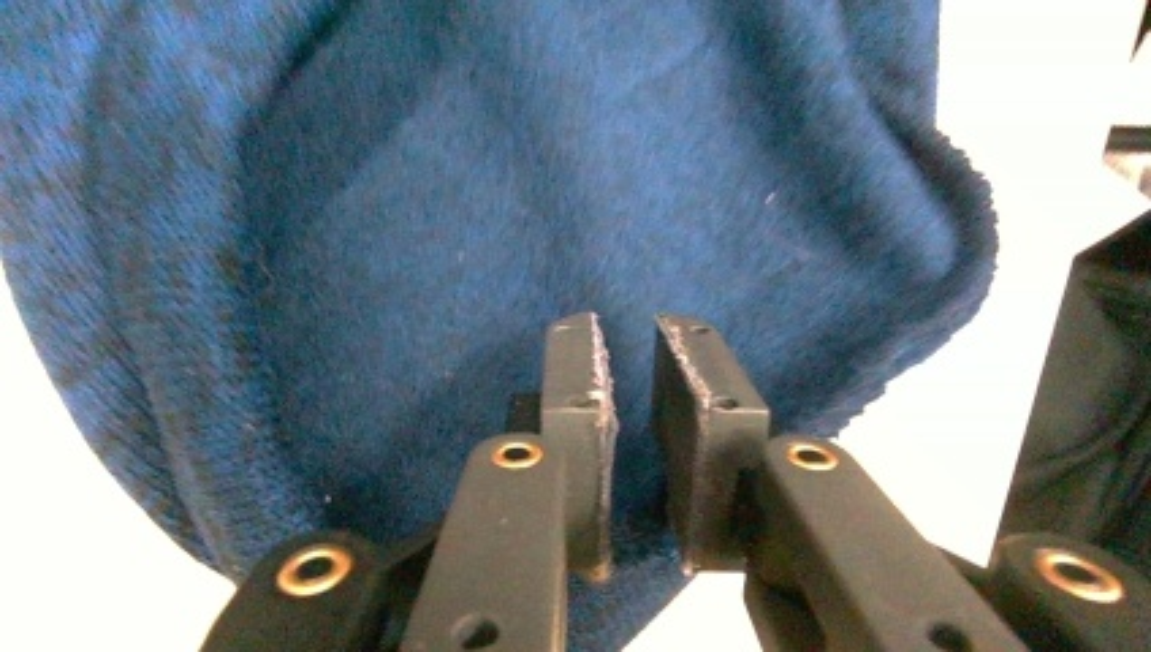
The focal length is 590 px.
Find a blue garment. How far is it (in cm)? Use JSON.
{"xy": [329, 186], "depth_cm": 12.4}
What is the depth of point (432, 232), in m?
0.13
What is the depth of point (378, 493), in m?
0.11
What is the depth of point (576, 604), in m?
0.09
